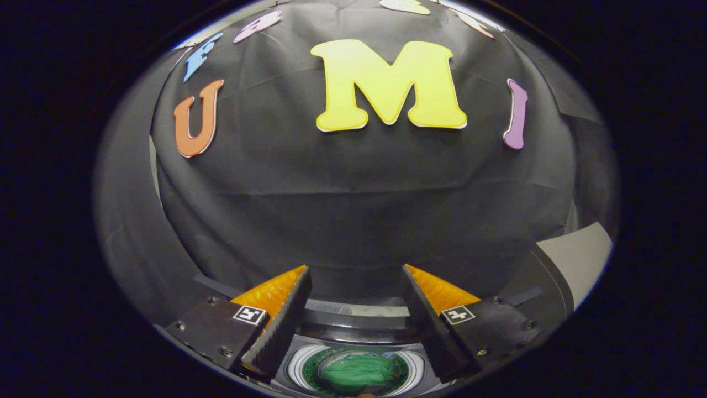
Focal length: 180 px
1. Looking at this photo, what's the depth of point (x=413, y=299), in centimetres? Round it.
roughly 11 centimetres
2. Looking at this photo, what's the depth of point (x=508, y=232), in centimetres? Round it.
roughly 50 centimetres
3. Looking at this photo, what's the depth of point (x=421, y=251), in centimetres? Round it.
roughly 54 centimetres
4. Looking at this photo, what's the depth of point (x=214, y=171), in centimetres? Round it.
roughly 44 centimetres
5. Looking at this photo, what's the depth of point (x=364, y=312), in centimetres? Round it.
roughly 28 centimetres
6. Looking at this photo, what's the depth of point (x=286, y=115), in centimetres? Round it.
roughly 37 centimetres
